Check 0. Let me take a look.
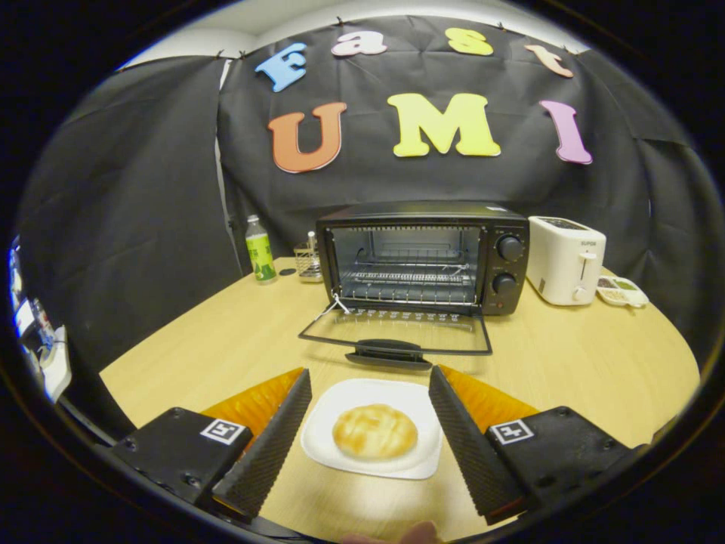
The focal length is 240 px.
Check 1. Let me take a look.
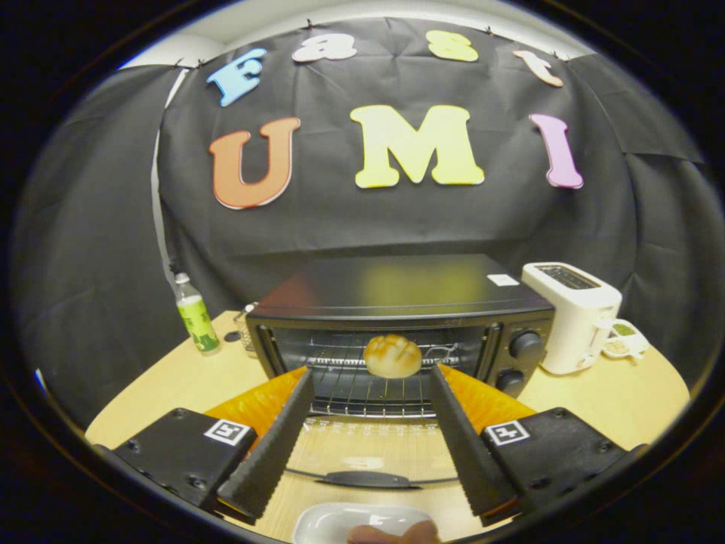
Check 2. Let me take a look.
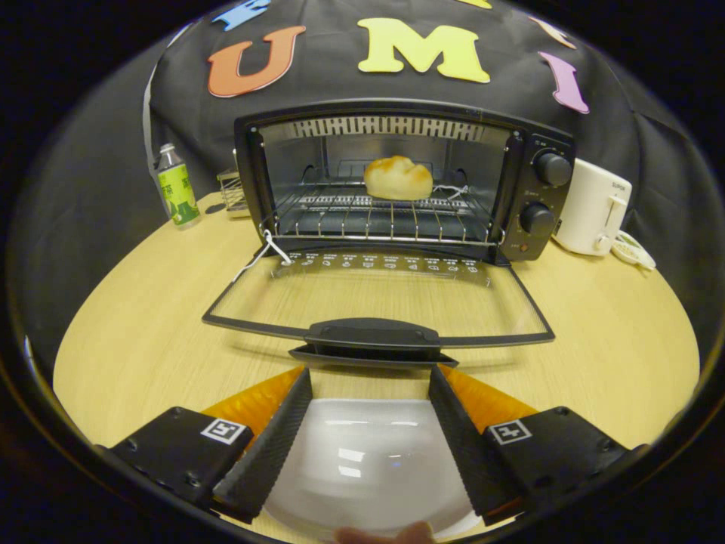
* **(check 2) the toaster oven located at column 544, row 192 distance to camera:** 17.8 cm
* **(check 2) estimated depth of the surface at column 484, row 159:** 22.9 cm
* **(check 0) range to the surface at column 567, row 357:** 23.7 cm
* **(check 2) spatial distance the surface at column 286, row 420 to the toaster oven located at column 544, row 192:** 29.0 cm
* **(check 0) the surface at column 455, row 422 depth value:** 8.6 cm
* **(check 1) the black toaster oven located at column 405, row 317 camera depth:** 20.7 cm
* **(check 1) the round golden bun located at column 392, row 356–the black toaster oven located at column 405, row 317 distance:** 9.3 cm
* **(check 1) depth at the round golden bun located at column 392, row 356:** 27.0 cm
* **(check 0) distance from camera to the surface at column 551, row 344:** 27.5 cm
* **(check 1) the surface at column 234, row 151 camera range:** 57.9 cm
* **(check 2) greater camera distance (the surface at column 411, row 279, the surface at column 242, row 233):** the surface at column 242, row 233
